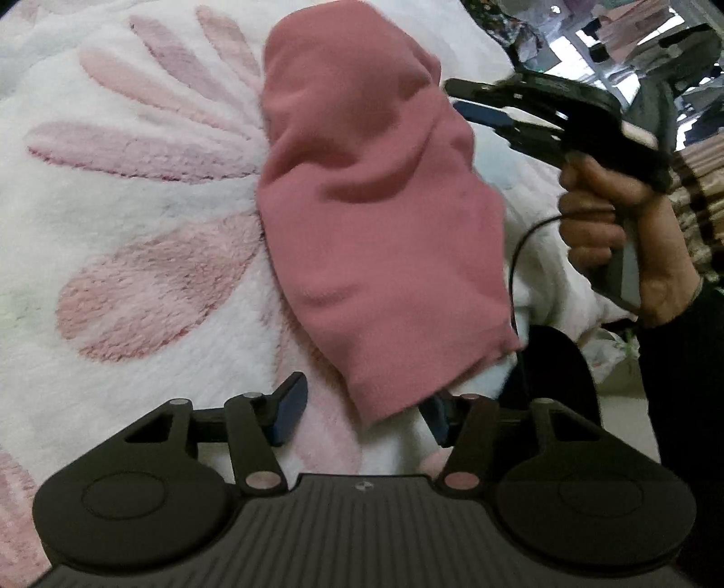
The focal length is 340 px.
> Distance from camera to the spot at pixel (163,227) minus distance to the spot at pixel (238,465): what is it?
6.6 centimetres.
> I'd like the distance from the camera to the spot at pixel (545,285).
29.9 centimetres.
> How far does the camera sit from the spot at pixel (152,167)?
13.0 centimetres.
> State how much farther from the camera the spot at pixel (610,211) is than the spot at pixel (100,405).
9.9 centimetres.
> What is the direct line distance between the spot at pixel (100,405) and the spot at pixel (152,167)?
10.9 centimetres.
